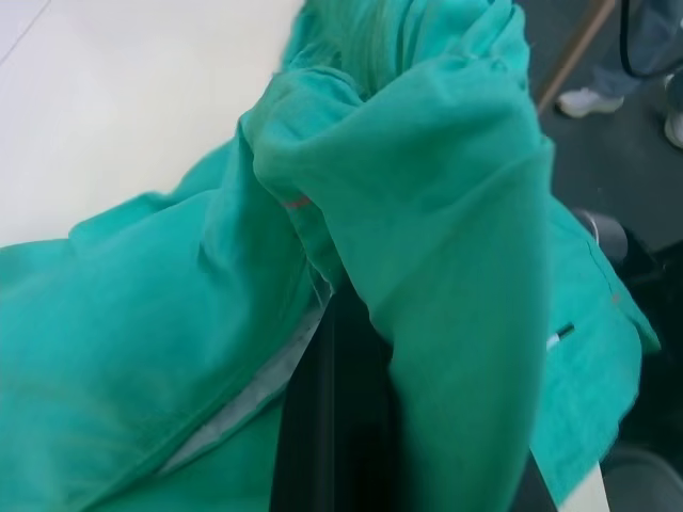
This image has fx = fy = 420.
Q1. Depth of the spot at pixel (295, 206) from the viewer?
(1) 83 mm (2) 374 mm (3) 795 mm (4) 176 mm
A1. (1)

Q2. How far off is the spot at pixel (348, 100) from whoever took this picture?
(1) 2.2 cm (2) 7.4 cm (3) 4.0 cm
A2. (2)

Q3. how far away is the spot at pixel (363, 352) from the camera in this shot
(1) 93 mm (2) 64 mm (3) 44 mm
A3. (2)

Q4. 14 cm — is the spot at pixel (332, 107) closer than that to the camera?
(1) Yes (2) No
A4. (1)

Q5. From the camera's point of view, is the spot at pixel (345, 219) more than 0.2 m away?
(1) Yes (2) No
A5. (2)

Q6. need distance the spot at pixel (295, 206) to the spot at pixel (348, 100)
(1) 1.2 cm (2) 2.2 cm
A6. (2)

